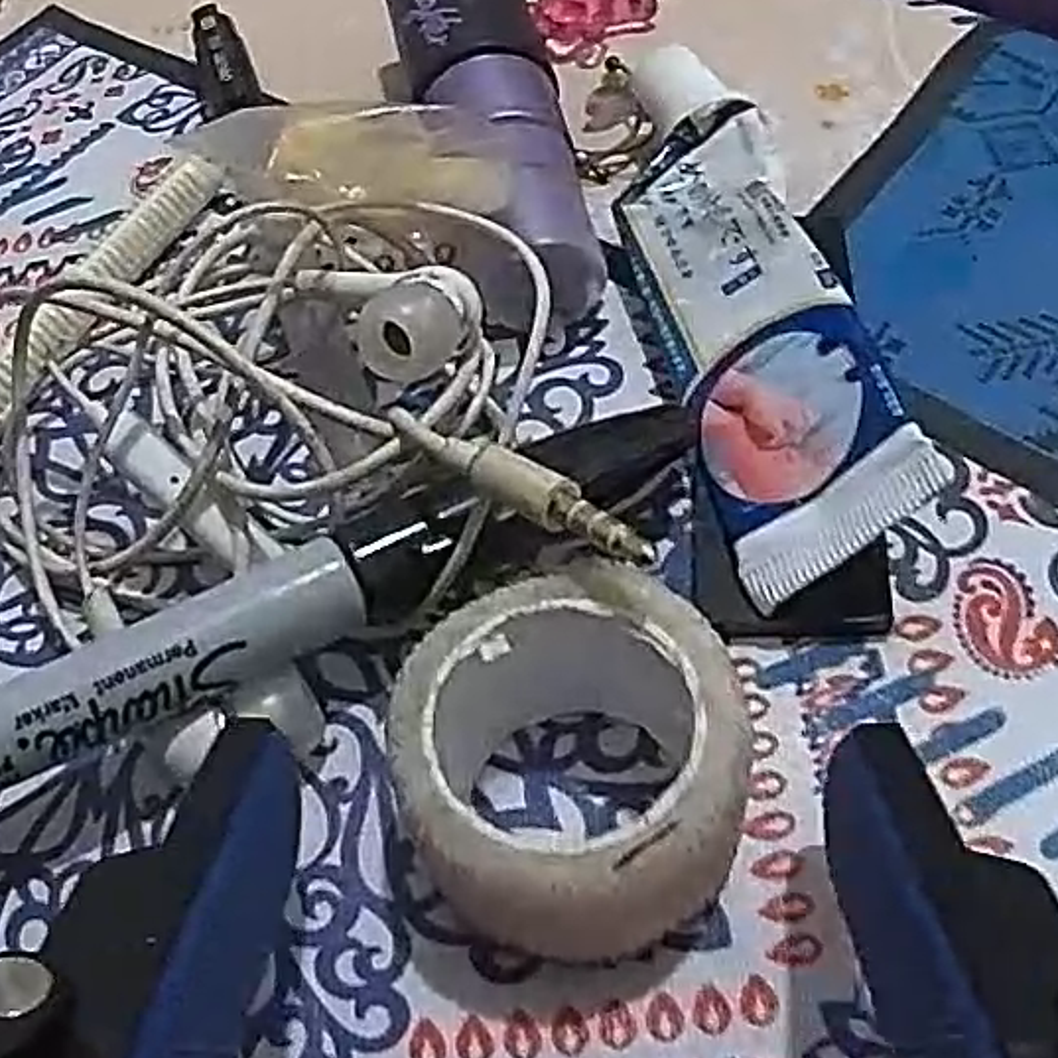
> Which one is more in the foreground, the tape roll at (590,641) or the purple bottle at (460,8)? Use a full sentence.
From the camera's viewpoint, the closer of the tape roll at (590,641) and the purple bottle at (460,8) is the tape roll.
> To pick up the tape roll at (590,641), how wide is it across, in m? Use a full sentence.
A gripper closing on the tape roll at (590,641) needs an opening of about 0.035 metres.
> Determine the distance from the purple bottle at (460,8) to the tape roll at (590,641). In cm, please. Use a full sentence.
The purple bottle at (460,8) and the tape roll at (590,641) are 12.1 centimetres apart.
